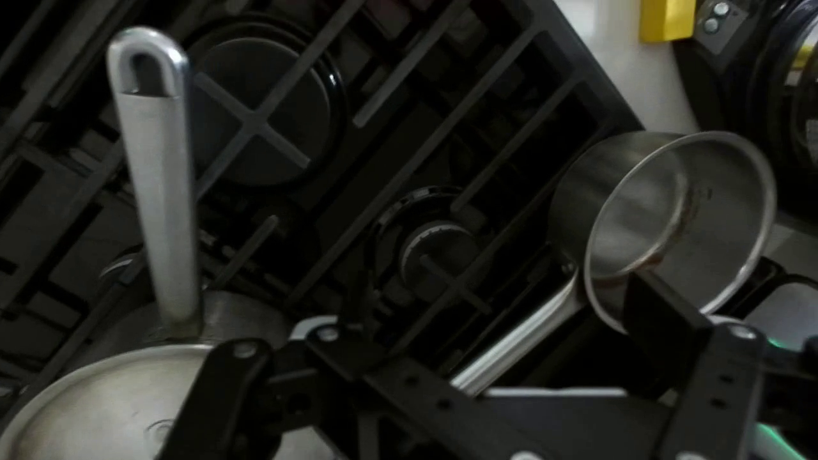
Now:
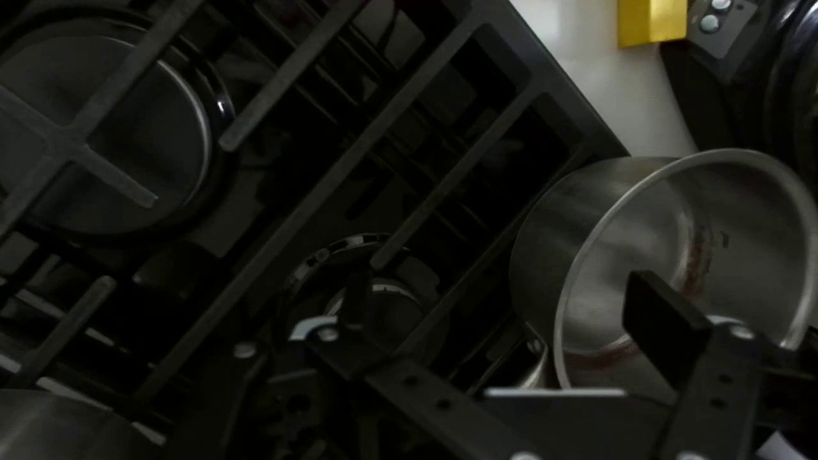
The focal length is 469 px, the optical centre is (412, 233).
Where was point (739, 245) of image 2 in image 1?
[719, 197]
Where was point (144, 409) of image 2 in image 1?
[292, 309]
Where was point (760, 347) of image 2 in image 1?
on the gripper
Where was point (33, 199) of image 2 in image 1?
[230, 161]
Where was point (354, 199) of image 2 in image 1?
[429, 159]
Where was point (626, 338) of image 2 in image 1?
[632, 266]
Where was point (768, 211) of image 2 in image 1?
[740, 173]
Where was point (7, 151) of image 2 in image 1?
[195, 126]
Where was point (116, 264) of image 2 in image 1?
[260, 208]
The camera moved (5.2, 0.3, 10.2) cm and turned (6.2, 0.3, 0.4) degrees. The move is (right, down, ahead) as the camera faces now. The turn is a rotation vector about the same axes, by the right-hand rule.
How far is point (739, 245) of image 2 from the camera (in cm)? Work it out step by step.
Same point in image 1: (719, 197)
Lens distortion: small
Corrected for the turn = (719, 197) rotated by (-6.2, -0.3, -0.4) degrees = (715, 246)
Shift in x = 715 - 739 = -24 px
Pixels from centre = 715 - 412 = 303 px
Depth = (focal length × move right - pixels from centre × move ahead) / shift = (469 × 5.2 - 303 × 10.2) / (-24) = (2438.8 - 3090.6) / (-24) = -651.8 / (-24) = 27.2 cm
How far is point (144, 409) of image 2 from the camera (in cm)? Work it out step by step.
Same point in image 1: (292, 309)
Lens distortion: small
Corrected for the turn = (292, 309) rotated by (-6.2, -0.3, -0.4) degrees = (287, 363)
Shift in x = 287 - 144 = 143 px
Pixels from centre = 287 - 412 = -125 px
Depth = (focal length × move right - pixels from centre × move ahead) / shift = (469 × 5.2 - (-125) × 10.2) / 143 = (2438.8 - (-1275)) / 143 = 3713.8 / 143 = 26.0 cm
